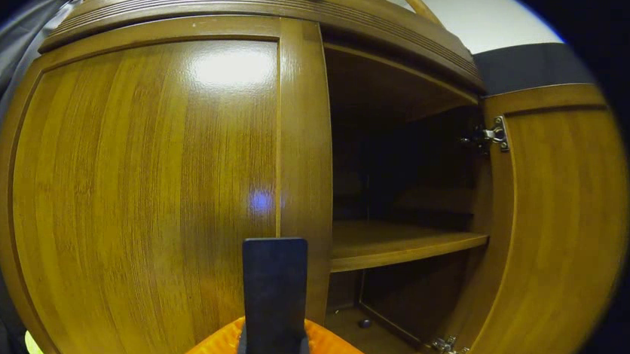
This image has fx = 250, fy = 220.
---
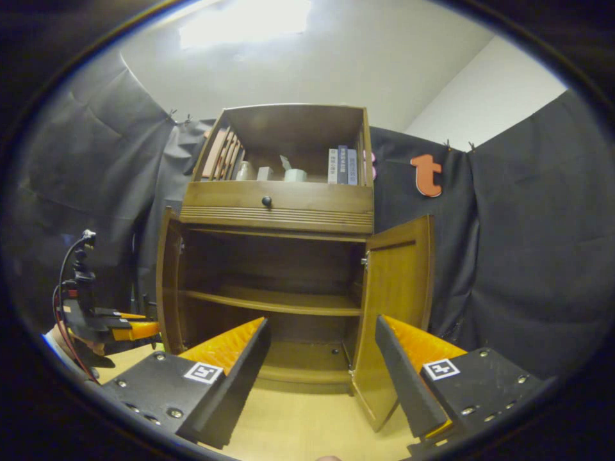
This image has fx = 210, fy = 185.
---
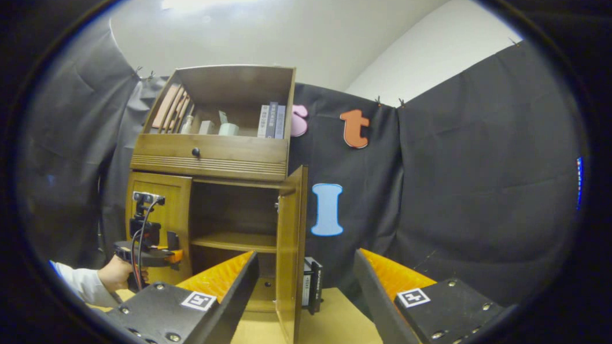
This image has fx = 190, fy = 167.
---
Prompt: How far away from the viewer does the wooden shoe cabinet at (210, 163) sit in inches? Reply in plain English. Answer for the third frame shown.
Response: The range from the camera to the wooden shoe cabinet at (210, 163) is 19.6 inches.

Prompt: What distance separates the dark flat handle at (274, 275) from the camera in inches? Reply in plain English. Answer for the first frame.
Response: The distance from the camera to the dark flat handle at (274, 275) comes out to 3.6 inches.

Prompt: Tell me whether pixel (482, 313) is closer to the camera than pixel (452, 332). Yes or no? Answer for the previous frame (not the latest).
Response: Yes

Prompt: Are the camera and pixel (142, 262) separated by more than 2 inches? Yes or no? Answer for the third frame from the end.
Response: Yes

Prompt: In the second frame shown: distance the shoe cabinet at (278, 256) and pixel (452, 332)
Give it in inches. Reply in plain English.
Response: The direct distance between the shoe cabinet at (278, 256) and pixel (452, 332) works out to 40.3 inches.

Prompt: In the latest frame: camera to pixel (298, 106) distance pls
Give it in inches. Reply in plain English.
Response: The z-distance from the camera to pixel (298, 106) is 42.3 inches.

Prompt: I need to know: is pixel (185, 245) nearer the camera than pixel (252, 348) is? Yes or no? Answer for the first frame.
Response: No

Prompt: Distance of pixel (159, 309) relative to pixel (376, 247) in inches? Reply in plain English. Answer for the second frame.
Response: Taking depth into account, pixel (376, 247) and pixel (159, 309) are 21.5 inches apart.

